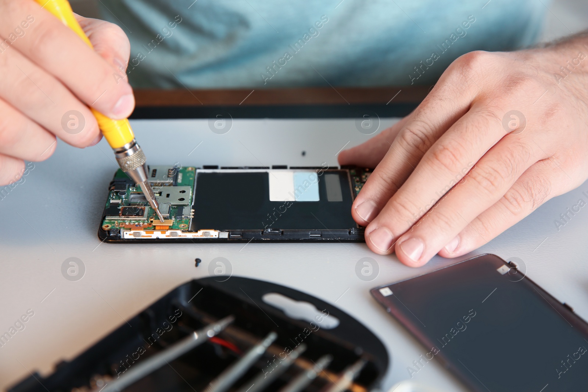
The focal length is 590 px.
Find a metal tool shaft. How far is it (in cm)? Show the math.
Position in the image: (137, 171)
Endpoints: (124, 145), (163, 221)
Size in pixels = √((163 − 124)² + (221 − 145)²) = 85 px
True size ≈ 3.8 cm
Depth = focal length × true size / size in pixels = 590 × 3.8 / 85 = 26.4 cm
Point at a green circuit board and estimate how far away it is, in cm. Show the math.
Position in the image: (138, 207)
Endpoints: (105, 212), (192, 189)
Size in pixels = √((192 − 105)² + (212 − 189)²) = 90 px
True size ≈ 4.6 cm
Depth = focal length × true size / size in pixels = 590 × 4.6 / 90 = 30.2 cm
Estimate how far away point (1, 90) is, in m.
0.25
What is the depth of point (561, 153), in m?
0.31
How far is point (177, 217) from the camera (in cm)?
29.5
